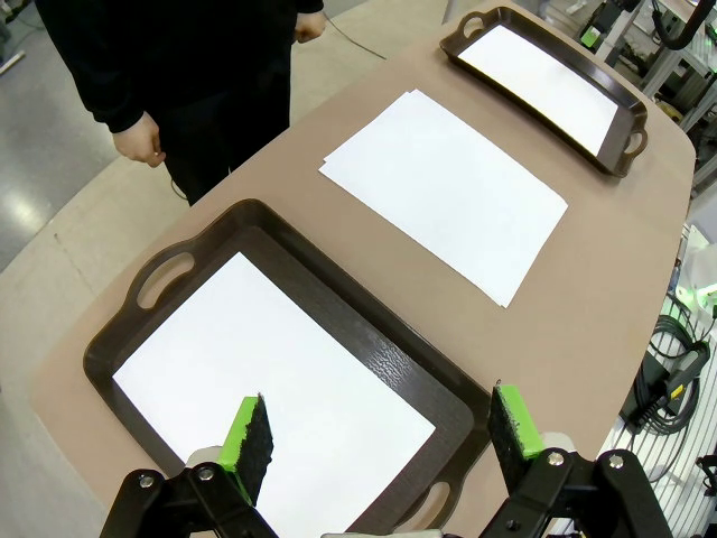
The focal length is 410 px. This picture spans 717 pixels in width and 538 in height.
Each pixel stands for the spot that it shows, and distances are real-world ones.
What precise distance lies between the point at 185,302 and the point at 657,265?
693 millimetres

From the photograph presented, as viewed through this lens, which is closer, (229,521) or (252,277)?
(229,521)

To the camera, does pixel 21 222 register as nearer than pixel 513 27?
No

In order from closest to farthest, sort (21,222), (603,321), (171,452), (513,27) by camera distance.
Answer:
(171,452)
(603,321)
(513,27)
(21,222)

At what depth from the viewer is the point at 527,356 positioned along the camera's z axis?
0.456 meters

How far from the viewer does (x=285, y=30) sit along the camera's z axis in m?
0.615

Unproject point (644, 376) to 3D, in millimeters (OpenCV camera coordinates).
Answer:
(542, 193, 606)

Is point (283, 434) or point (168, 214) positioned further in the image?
point (168, 214)

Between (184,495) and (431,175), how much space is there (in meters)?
0.508

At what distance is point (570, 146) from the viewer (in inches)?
23.03

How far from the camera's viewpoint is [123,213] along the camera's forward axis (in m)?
1.405

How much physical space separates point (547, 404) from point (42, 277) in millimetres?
1710

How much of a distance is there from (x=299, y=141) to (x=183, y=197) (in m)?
1.092

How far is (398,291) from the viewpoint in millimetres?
469

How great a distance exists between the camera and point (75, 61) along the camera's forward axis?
40.1 centimetres

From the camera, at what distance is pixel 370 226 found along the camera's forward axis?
1.629 ft

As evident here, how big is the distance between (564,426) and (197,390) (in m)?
0.431

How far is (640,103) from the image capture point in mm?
634

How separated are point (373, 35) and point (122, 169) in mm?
1373

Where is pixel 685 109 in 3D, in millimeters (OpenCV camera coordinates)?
(1947, -966, 1672)

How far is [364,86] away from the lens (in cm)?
58.6

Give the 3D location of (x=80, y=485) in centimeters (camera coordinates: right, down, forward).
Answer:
(-96.2, 74.4, 103.8)

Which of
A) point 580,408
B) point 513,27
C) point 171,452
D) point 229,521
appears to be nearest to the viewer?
point 229,521
